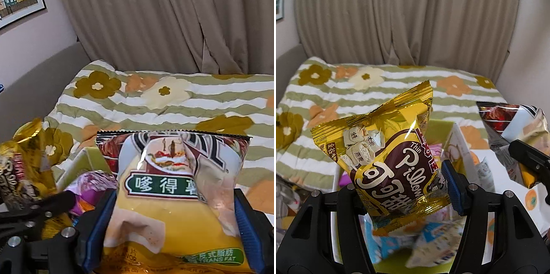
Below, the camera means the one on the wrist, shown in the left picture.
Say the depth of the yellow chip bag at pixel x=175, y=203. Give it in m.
Depth: 0.087 m.

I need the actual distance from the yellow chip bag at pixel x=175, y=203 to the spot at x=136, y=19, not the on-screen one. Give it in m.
That's roughly 1.524 m.

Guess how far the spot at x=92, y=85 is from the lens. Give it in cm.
The spot at x=92, y=85 sits about 131.7 cm away.

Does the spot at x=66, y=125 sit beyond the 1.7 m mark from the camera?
Nope

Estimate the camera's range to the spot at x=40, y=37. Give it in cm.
About 130.3 cm.

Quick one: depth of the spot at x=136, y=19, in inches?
Somewhere near 51.5 in.

